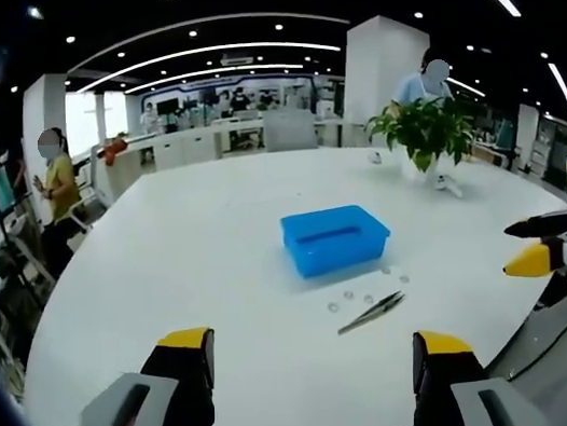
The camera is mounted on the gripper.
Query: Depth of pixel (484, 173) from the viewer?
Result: 34.6 in
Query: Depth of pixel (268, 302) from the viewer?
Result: 12.2 in
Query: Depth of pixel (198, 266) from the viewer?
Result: 15.2 in
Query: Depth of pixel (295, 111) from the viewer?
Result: 67.1 in
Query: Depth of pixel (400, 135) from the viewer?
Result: 26.1 in
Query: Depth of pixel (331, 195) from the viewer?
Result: 24.5 in
